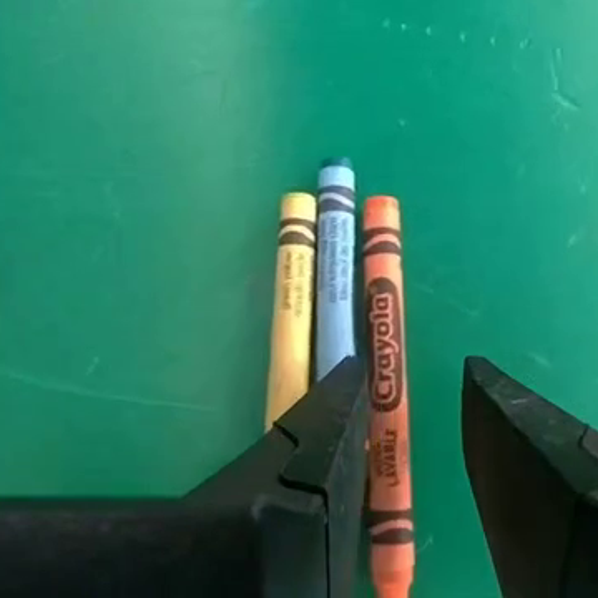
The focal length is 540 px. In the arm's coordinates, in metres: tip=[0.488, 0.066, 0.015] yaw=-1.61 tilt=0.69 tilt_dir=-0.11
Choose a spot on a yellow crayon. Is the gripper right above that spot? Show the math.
Yellow crayon: pixel (291, 299)
Going straight down, the gripper lands at: (419, 395)
Error right in the image ≈ -0.029 m
Error up in the image ≈ 0.019 m
Image right, in the arm's axes = (cos(yaw), sin(yaw)) = (cos(-1.61), sin(-1.61)) = (-0.039, -0.999)
Image up, in the arm's axes = (-sin(yaw), cos(yaw)) = (0.999, -0.039)
Move = error right × image right + error up × image up = -0.029 × (-0.039, -0.999) + 0.019 × (0.999, -0.039) = (0.020, 0.028) m
Target = tip + move = (0.488, 0.066) + (0.020, 0.028) = (0.508, 0.094) m
Length of the move = √(0.020² + 0.028²) = 0.034 m
Lined up (within 0.02 m)? 0.034 ≥ 0.02, so no
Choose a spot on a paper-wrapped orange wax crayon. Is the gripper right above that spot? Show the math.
Paper-wrapped orange wax crayon: pixel (381, 382)
Going straight down, the gripper lands at: (419, 395)
Error right in the image ≈ -0.009 m
Error up in the image ≈ 0.002 m
Image right, in the arm's axes = (cos(yaw), sin(yaw)) = (cos(-1.61), sin(-1.61)) = (-0.039, -0.999)
Image up, in the arm's axes = (-sin(yaw), cos(yaw)) = (0.999, -0.039)
Move = error right × image right + error up × image up = -0.009 × (-0.039, -0.999) + 0.002 × (0.999, -0.039) = (0.002, 0.009) m
Target = tip + move = (0.488, 0.066) + (0.002, 0.009) = (0.490, 0.075) m
Length of the move = √(0.002² + 0.009²) = 0.009 m
Lined up (within 0.02 m)? 0.009 < 0.02, so yes
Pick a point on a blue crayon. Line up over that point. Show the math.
Blue crayon: pixel (331, 274)
Going straight down, the gripper lands at: (419, 395)
Error right in the image ≈ -0.020 m
Error up in the image ≈ 0.025 m
Image right, in the arm's axes = (cos(yaw), sin(yaw)) = (cos(-1.61), sin(-1.61)) = (-0.039, -0.999)
Image up, in the arm's axes = (-sin(yaw), cos(yaw)) = (0.999, -0.039)
Move = error right × image right + error up × image up = -0.020 × (-0.039, -0.999) + 0.025 × (0.999, -0.039) = (0.026, 0.019) m
Target = tip + move = (0.488, 0.066) + (0.026, 0.019) = (0.514, 0.085) m
Length of the move = √(0.026² + 0.019²) = 0.032 m
Lined up to begin with (within 0.02 m)? 0.032 ≥ 0.02, so no
